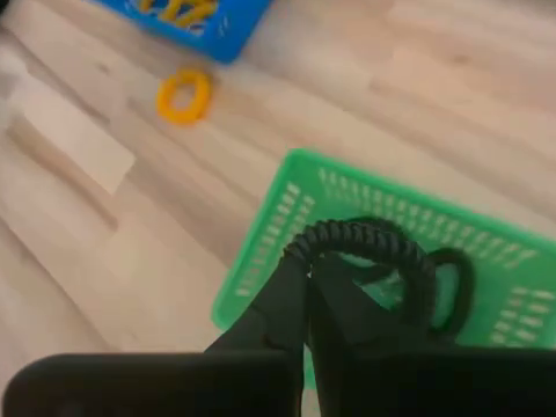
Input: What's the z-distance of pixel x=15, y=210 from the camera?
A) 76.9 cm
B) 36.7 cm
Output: B
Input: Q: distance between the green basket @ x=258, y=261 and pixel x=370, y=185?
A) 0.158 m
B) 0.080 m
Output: B
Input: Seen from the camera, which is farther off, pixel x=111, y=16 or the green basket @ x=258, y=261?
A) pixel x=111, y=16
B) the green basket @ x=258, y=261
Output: A
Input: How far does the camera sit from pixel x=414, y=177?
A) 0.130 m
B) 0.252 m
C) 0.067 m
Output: B
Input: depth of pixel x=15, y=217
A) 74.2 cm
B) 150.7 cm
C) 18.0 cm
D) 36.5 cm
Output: D
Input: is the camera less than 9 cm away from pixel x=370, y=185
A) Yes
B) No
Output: B
